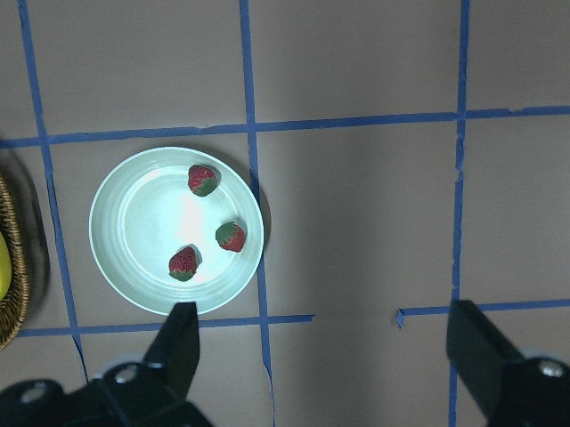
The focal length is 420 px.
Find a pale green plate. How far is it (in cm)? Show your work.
Location: (147, 215)
Edges: (89, 230), (263, 230)
Span in the image = 263 − 89 = 174 px
Actual span ≈ 19.5 cm
Depth = focal length × actual span ÷ span in the image = 420 × 19.5 ÷ 174 = 47.1 cm
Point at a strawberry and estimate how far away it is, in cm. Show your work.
Location: (230, 236)
Edges: (220, 227), (242, 248)
Span in the image = √((242 − 220)² + (248 − 227)²) = 30 px
Actual span ≈ 3.5 cm
Depth = focal length × actual span ÷ span in the image = 420 × 3.5 ÷ 30 = 49.0 cm
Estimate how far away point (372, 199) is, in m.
0.49
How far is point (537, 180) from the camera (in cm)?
48.5
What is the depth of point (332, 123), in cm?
46.9
